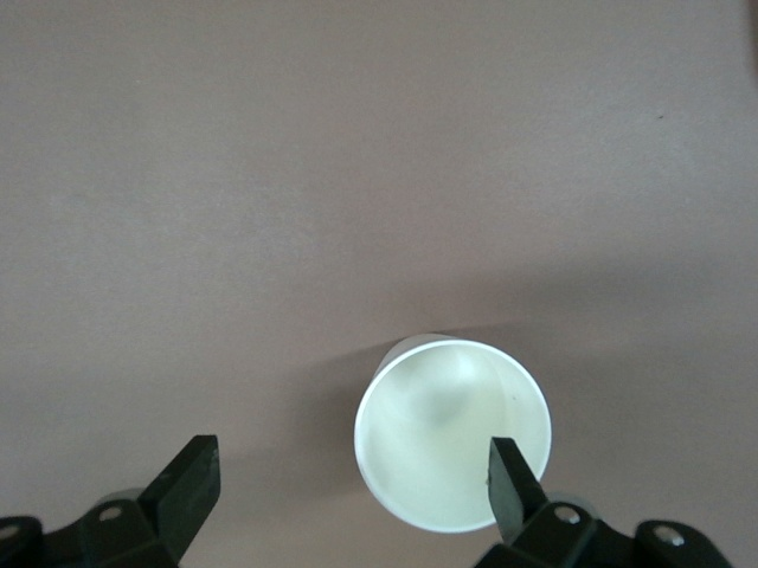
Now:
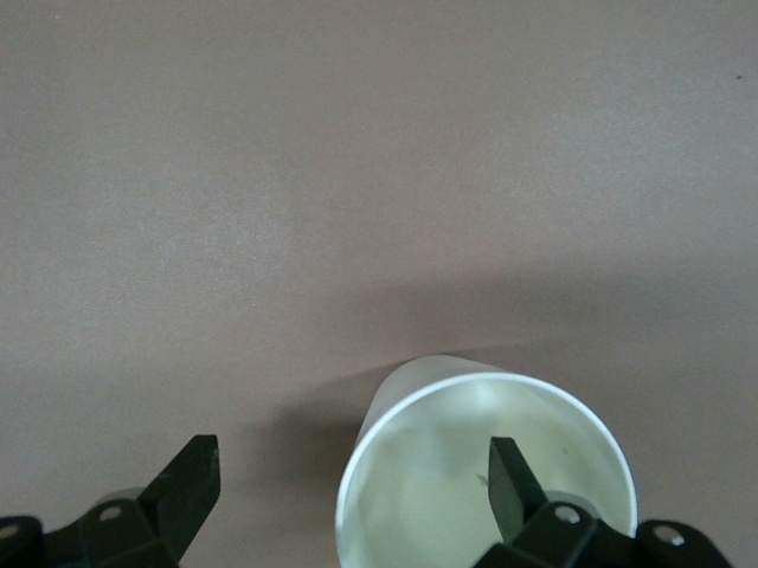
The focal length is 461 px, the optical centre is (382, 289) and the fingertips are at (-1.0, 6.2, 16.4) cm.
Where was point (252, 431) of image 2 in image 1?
[278, 402]
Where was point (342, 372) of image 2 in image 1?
[355, 348]
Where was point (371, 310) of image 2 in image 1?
[377, 300]
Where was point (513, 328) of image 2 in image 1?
[487, 312]
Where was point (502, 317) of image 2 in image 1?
[479, 304]
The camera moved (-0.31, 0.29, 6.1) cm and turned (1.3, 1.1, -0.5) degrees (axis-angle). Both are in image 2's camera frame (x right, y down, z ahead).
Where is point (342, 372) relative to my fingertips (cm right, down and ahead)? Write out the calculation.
Same point in image 1: (355, 348)
Lens distortion: small
Corrected for the turn = (355, 348) rotated by (-1.3, -1.1, 0.5) degrees = (345, 358)
Shift in y = 358 - 372 = -14 px
Pixels from centre = 358 - 289 = 69 px
Depth = (focal length × move down - pixels from centre × move ahead) / shift = (461 × 0.29 - 69 × 6.1) / (-14) = (133.69 - 420.9) / (-14) = -287.21 / (-14) = 20.5 cm
Right of the camera = (x - centre x) × depth / focal length = (342 - 382) × 20.5 / 461 = -1.8 cm
Down from the camera = (y - centre y) × depth / focal length = (372 - 289) × 20.5 / 461 = 3.7 cm
From the fingertips = (right, down, depth) - fingertips = (-1.8, 3.7, 20.5) - (-1.0, 6.2, 16.4) = (-0.8, -2.5, 4.1) cm
Would closing now pinch that exact spot? no
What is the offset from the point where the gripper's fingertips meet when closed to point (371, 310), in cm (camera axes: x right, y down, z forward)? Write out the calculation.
Same point in image 1: (377, 300)
Lens distortion: small
Corrected for the turn = (377, 300) rotated by (-1.3, -1.1, 0.5) degrees = (368, 310)
Shift in x = 368 - 371 = -3 px, too small to triangulate
Depth ≈ 19.6 cm
Right of the camera = (x - centre x) × depth / focal length = (371 - 382) × 19.6 / 461 = -0.5 cm
Down from the camera = (y - centre y) × depth / focal length = (310 - 289) × 19.6 / 461 = 0.9 cm
From the fingertips = (right, down, depth) - fingertips = (-0.5, 0.9, 19.6) - (-1.0, 6.2, 16.4) = (0.5, -5.3, 3.2) cm
Would closing now pinch that exact spot? no
